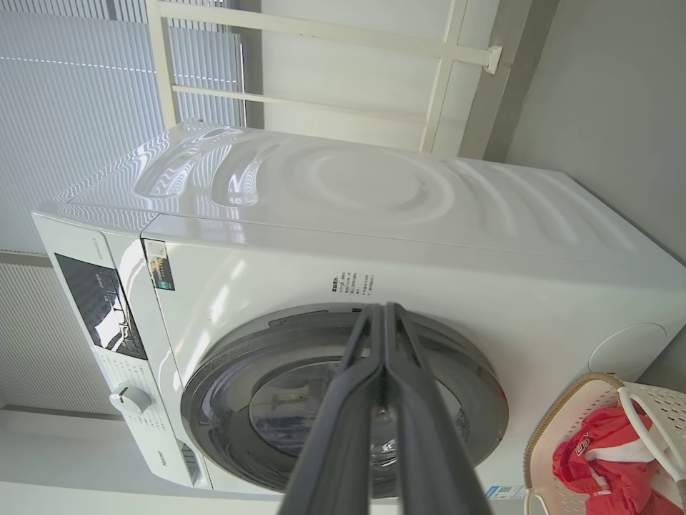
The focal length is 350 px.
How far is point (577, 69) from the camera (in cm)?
81.1
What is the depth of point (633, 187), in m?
0.62
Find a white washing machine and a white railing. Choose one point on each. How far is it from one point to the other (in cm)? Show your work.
White washing machine: at (228, 244), depth ≈ 39.5 cm
White railing: at (444, 48), depth ≈ 111.3 cm
Difference across the image ≈ 81.3 cm
Depth difference = 111.3 − 39.5 = 71.8 cm
Total distance = √(difference across the image² + depth difference²) = √(81.3² + 71.8²) = 108.5 cm
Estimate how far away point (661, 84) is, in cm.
57.5
